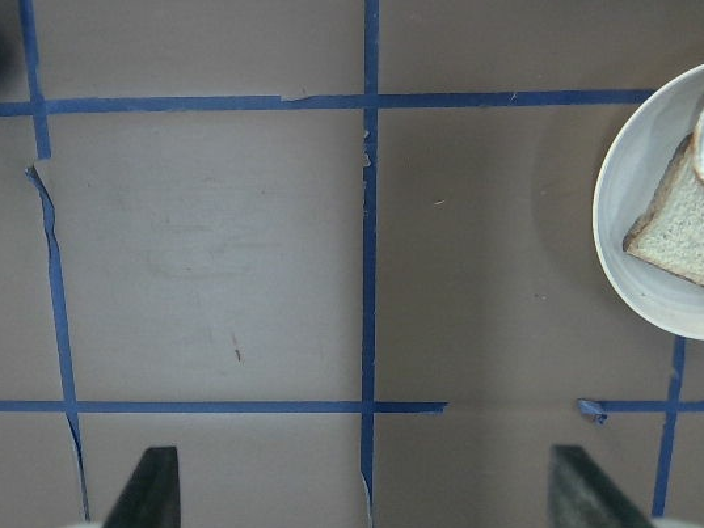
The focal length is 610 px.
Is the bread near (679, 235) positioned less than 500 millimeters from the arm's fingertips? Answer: yes
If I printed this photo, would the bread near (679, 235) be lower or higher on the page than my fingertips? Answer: higher
